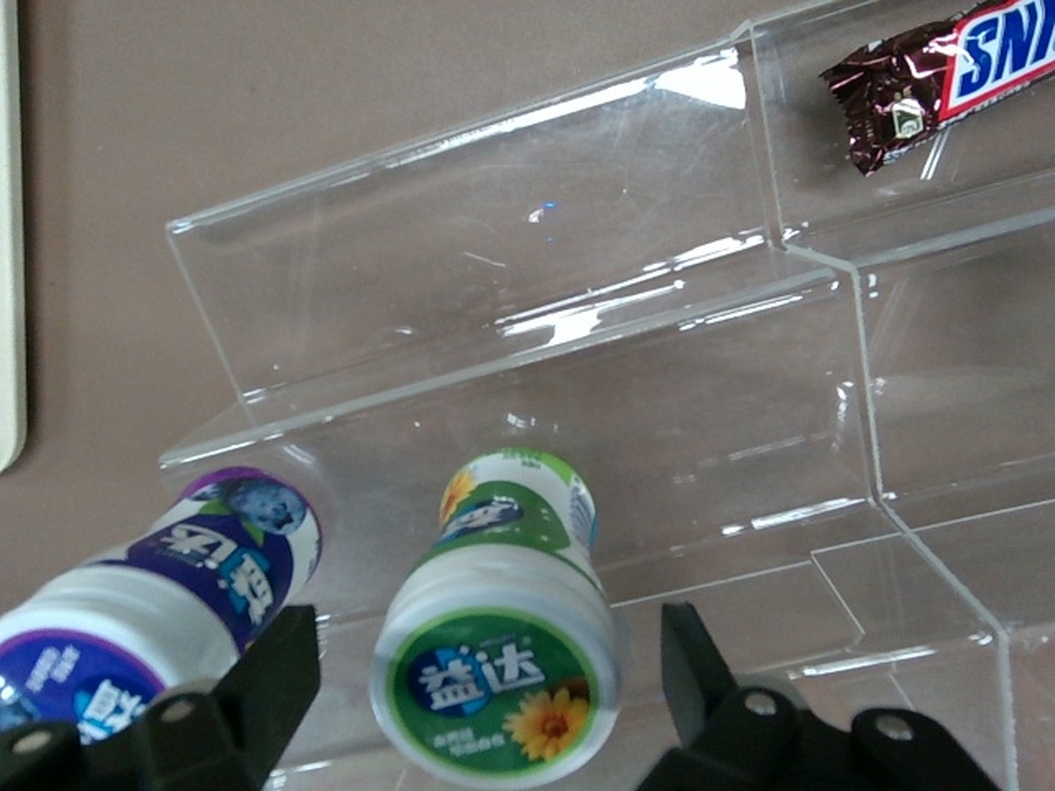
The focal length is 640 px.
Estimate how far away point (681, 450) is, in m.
0.293
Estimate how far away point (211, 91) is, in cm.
26.4
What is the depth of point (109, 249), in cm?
28.5
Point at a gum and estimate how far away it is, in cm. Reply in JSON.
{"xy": [487, 623], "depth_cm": 13.0}
